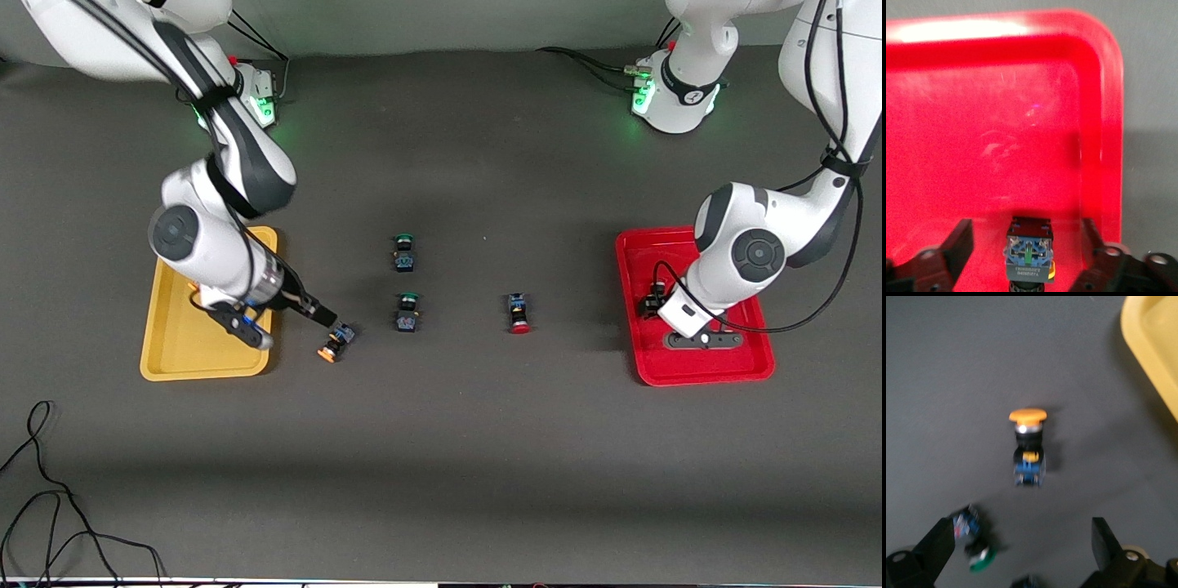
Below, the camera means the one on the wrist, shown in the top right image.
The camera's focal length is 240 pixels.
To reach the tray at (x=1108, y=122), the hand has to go right.
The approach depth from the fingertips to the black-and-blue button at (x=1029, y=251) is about 7 millimetres.
